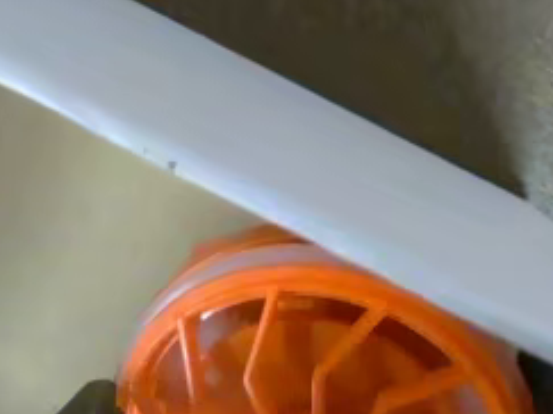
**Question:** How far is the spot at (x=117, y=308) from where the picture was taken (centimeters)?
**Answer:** I'd estimate 17.8 cm.

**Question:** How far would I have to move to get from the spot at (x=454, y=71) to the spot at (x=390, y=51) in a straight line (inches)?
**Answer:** Somewhere around 0.6 in.

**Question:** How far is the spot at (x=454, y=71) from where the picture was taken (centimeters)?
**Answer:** Somewhere near 16.3 cm.

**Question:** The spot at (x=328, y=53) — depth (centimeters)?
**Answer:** I'd say 16.2 cm.

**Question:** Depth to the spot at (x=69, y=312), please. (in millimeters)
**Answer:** The camera is 179 mm from the spot at (x=69, y=312).

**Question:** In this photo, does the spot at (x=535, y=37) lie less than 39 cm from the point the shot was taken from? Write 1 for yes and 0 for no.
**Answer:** 1

